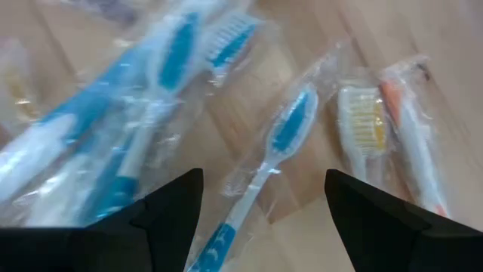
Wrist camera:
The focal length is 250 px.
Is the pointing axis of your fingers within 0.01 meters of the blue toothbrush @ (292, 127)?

No.

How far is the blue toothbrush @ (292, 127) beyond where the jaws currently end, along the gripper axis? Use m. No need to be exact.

0.01 meters.

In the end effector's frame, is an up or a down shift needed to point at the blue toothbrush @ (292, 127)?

Up.

